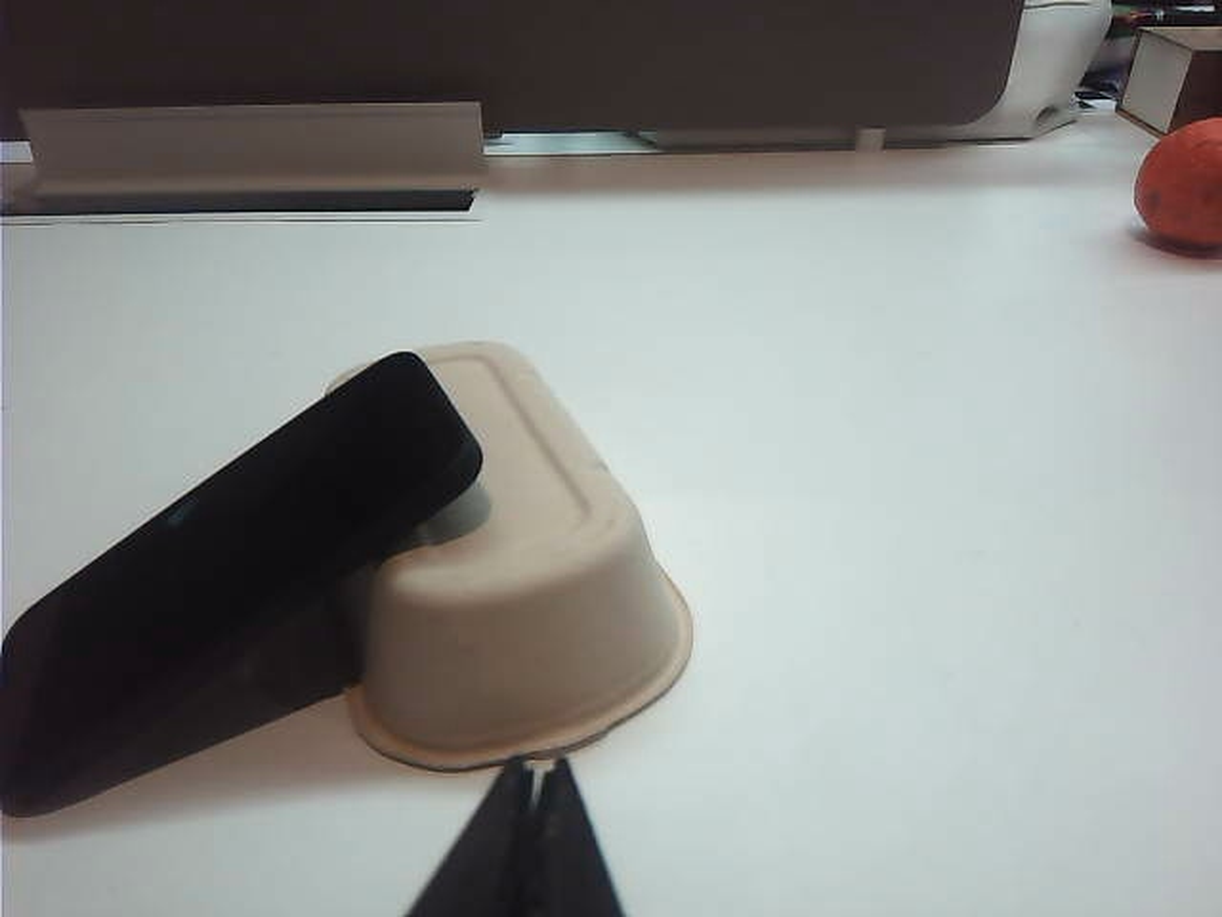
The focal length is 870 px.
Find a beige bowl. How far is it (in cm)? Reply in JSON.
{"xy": [527, 625], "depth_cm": 24.3}
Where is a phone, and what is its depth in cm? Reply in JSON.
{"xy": [201, 631], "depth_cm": 23.9}
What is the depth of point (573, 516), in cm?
26.3
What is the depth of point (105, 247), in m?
0.592
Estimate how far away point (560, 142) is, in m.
0.794
